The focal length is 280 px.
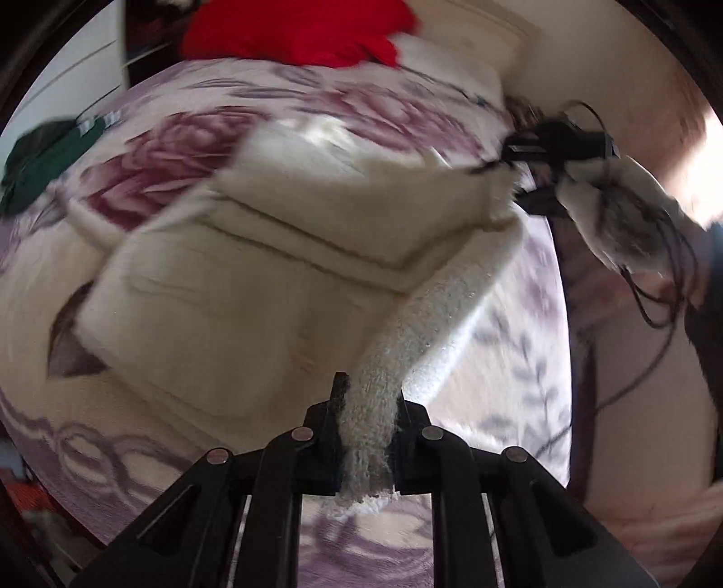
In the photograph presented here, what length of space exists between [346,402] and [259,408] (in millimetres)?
172

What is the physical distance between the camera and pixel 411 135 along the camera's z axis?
0.53 meters

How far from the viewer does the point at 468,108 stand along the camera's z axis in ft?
2.37

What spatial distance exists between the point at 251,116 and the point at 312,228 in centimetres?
38.2

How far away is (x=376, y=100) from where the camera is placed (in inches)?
22.85

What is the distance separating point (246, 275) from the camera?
274 mm

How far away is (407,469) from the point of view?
0.07 metres

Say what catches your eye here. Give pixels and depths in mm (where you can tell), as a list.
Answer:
- dark green garment (40, 167)
- pale blanket (519, 362): 355 mm
- red garment (294, 32)

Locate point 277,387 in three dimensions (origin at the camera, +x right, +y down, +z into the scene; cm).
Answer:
(-8.1, 7.5, 23.8)

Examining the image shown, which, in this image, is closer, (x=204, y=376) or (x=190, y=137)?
(x=204, y=376)

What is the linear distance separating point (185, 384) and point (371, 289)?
21.9 cm

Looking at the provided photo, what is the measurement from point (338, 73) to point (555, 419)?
1.04 metres

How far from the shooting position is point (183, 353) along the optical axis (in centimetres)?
23.1

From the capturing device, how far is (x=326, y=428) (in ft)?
0.27

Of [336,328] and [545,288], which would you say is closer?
[336,328]

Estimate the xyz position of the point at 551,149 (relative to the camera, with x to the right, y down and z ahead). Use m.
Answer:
(0.169, -0.143, 0.173)

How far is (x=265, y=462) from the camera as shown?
2.46 inches

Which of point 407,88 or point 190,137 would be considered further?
point 407,88
